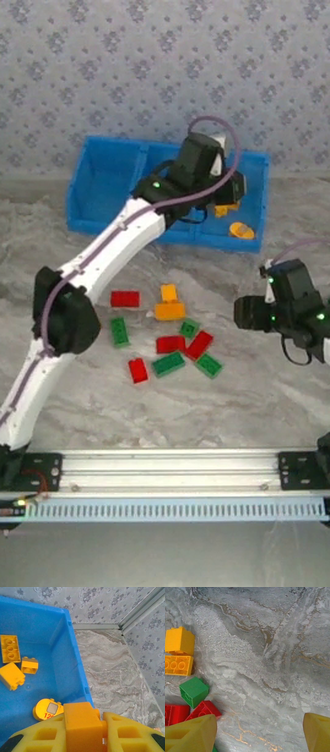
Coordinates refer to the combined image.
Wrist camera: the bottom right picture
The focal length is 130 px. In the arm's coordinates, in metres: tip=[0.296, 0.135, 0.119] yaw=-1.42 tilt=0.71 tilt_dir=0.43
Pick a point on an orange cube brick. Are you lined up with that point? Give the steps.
Orange cube brick: at (180, 640)
Where the gripper would land, going straight down: (276, 710)
Error right in the image: about -0.143 m
Error up in the image: about 0.110 m
Image right, in the arm's axes = (cos(yaw), sin(yaw)) = (cos(-1.42), sin(-1.42)) = (0.150, -0.989)
Image up, in the arm's axes = (-sin(yaw), cos(yaw)) = (0.989, 0.150)
Move = error right * image right + error up * image up = -0.143 * (0.150, -0.989) + 0.110 * (0.989, 0.150) = (0.087, 0.158) m
Goal = tip + move = (0.296, 0.135) + (0.087, 0.158) = (0.383, 0.293) m
Length of the move = sqrt(0.087^2 + 0.158^2) = 0.180 m
Lined up (within 0.02 m)? 0.180 >= 0.02, so no
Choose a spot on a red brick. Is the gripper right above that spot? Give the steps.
Red brick: at (167, 713)
Where the gripper would land, going straight down: (276, 710)
Error right in the image: about -0.166 m
Error up in the image: about -0.003 m
Image right, in the arm's axes = (cos(yaw), sin(yaw)) = (cos(-1.42), sin(-1.42)) = (0.150, -0.989)
Image up, in the arm's axes = (-sin(yaw), cos(yaw)) = (0.989, 0.150)
Move = error right * image right + error up * image up = -0.166 * (0.150, -0.989) + (-0.003) * (0.989, 0.150) = (-0.028, 0.164) m
Goal = tip + move = (0.296, 0.135) + (-0.028, 0.164) = (0.268, 0.299) m
Length of the move = sqrt((-0.028)^2 + 0.164^2) = 0.166 m
Lined up (within 0.02 m)? 0.166 >= 0.02, so no
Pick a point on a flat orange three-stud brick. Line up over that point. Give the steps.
Flat orange three-stud brick: at (174, 664)
Where the gripper would land, going straight down: (276, 710)
Error right in the image: about -0.164 m
Error up in the image: about 0.074 m
Image right, in the arm's axes = (cos(yaw), sin(yaw)) = (cos(-1.42), sin(-1.42)) = (0.150, -0.989)
Image up, in the arm's axes = (-sin(yaw), cos(yaw)) = (0.989, 0.150)
Move = error right * image right + error up * image up = -0.164 * (0.150, -0.989) + 0.074 * (0.989, 0.150) = (0.049, 0.173) m
Goal = tip + move = (0.296, 0.135) + (0.049, 0.173) = (0.345, 0.308) m
Length of the move = sqrt(0.049^2 + 0.173^2) = 0.180 m
Already lined up (within 0.02 m)? 0.180 >= 0.02, so no
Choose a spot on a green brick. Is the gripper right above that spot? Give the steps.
Green brick: at (193, 691)
Where the gripper would land, going straight down: (276, 710)
Error right in the image: about -0.117 m
Error up in the image: about 0.029 m
Image right, in the arm's axes = (cos(yaw), sin(yaw)) = (cos(-1.42), sin(-1.42)) = (0.150, -0.989)
Image up, in the arm's axes = (-sin(yaw), cos(yaw)) = (0.989, 0.150)
Move = error right * image right + error up * image up = -0.117 * (0.150, -0.989) + 0.029 * (0.989, 0.150) = (0.011, 0.120) m
Goal = tip + move = (0.296, 0.135) + (0.011, 0.120) = (0.307, 0.255) m
Length of the move = sqrt(0.011^2 + 0.120^2) = 0.121 m
Lined up (within 0.02 m)? 0.121 >= 0.02, so no
